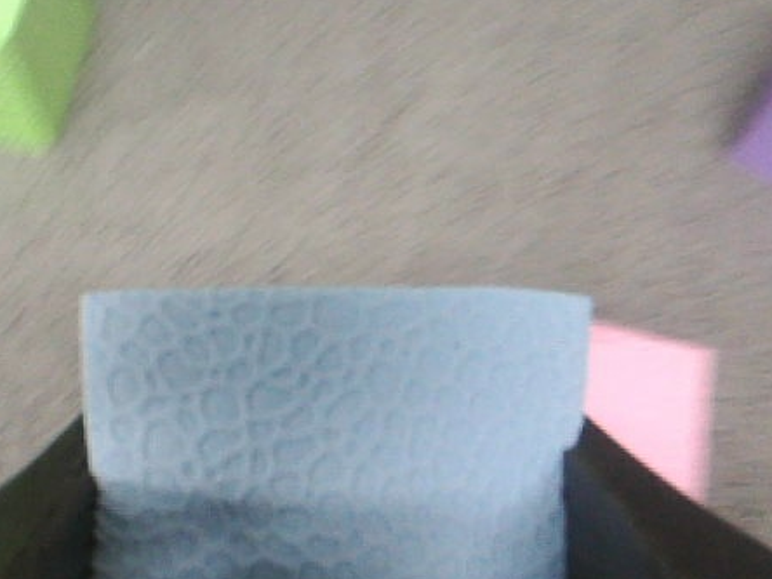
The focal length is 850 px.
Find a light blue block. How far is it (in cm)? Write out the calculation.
Position in the image: (326, 465)
Edges: (101, 500), (560, 500)
Apparent size = 560 − 101 = 459 px
Real size ≈ 5.1 cm
Distance = focal length × real size / apparent size = 850 × 5.1 / 459 = 9.4 cm
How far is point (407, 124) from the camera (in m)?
0.328
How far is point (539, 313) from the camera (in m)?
0.098
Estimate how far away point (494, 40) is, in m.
0.346
